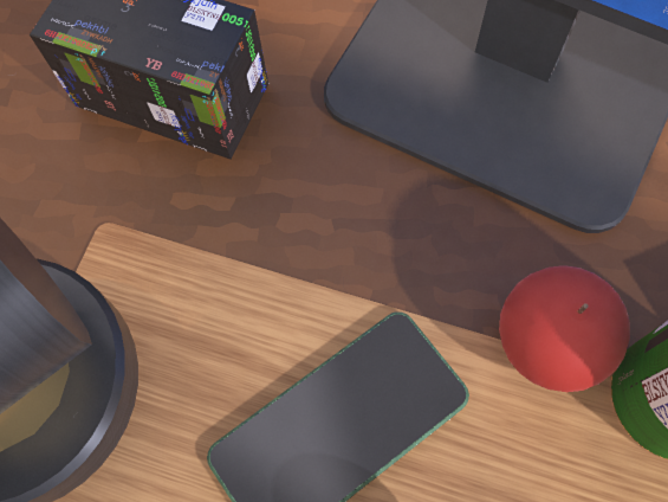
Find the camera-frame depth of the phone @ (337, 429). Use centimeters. 40.9cm
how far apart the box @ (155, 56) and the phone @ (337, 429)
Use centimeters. 24.2cm
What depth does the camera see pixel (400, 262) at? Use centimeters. 45.6cm
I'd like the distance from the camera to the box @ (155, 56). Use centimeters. 42.5cm
